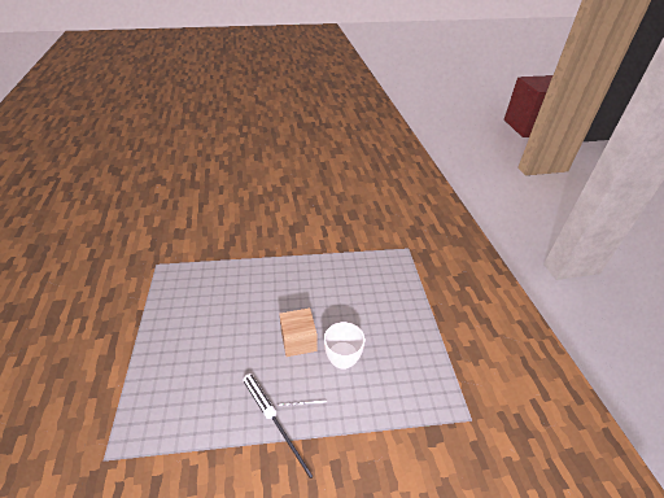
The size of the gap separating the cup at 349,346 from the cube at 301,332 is 1 cm.
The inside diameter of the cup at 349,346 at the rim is 5 cm.
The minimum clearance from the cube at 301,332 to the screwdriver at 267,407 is 5 cm.
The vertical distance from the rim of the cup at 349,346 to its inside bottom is 3 cm.
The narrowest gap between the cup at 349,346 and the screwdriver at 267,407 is 9 cm.
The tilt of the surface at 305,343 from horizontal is 90°.
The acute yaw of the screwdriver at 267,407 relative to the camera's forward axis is 38°.
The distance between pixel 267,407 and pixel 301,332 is 10 cm.
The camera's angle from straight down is 47°.
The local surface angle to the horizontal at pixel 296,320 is 0°.
